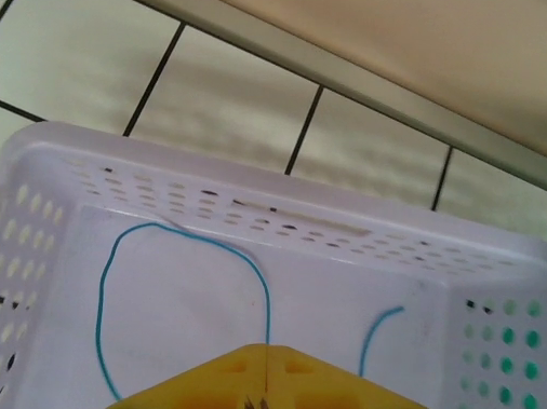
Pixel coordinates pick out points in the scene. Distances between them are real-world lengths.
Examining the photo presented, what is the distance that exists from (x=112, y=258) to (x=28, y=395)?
0.264 feet

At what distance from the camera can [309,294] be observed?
0.254m

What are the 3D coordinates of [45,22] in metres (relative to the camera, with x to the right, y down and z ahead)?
(-0.141, -0.114, 0.261)

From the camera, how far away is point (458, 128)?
321mm

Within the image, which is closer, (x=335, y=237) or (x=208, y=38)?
(x=335, y=237)

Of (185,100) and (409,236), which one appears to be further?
(185,100)

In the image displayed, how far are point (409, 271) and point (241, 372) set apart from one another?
0.206 metres

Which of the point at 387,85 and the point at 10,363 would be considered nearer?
the point at 10,363

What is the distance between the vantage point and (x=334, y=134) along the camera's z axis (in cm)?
28.4

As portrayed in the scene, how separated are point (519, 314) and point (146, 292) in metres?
0.195

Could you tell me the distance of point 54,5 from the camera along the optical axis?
264 mm

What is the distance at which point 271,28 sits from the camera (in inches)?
11.74

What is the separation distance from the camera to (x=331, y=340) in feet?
0.825

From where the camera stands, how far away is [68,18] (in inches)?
10.40

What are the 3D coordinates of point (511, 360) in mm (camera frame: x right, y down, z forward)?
(119, 78, 214)

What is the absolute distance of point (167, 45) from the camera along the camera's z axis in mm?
274

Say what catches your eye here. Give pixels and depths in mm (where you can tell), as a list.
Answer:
- wooden back wall (403, 46): 287 mm
- looping blue cable (101, 308)

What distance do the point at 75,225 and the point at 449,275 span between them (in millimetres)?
220
